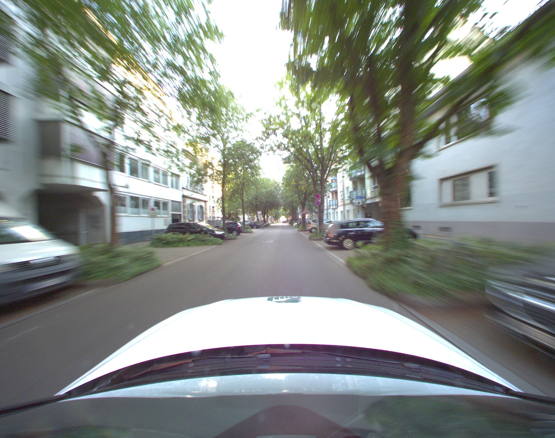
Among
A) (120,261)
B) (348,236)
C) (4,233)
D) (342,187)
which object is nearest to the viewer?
(4,233)

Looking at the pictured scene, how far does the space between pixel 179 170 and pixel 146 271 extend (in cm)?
607

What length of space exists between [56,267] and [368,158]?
7.35 meters

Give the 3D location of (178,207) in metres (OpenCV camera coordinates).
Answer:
(-11.12, -1.08, 22.35)

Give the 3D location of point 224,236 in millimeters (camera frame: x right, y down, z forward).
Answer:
(-4555, 1491, 16557)

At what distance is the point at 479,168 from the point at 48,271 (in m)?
14.8

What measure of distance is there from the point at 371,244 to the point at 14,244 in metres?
7.75

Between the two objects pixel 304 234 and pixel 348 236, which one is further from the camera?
pixel 304 234

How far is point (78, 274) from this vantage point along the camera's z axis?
15.4ft

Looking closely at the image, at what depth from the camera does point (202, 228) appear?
15715mm

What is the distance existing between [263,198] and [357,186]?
22.2 m

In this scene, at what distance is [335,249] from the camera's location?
9828 millimetres

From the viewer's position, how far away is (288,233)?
21.6 metres

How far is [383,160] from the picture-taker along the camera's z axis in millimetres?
5106

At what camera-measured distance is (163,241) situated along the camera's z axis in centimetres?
1344

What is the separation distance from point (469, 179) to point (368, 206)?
1069 cm

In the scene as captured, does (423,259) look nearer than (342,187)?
Yes

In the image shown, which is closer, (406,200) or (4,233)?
(4,233)

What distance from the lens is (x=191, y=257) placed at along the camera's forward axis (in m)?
8.77

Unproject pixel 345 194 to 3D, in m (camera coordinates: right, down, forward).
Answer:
(8.98, -3.26, 29.31)

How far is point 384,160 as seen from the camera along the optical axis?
206 inches

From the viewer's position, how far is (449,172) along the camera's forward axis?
10.9m

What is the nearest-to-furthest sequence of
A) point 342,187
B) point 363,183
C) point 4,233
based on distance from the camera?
1. point 4,233
2. point 363,183
3. point 342,187
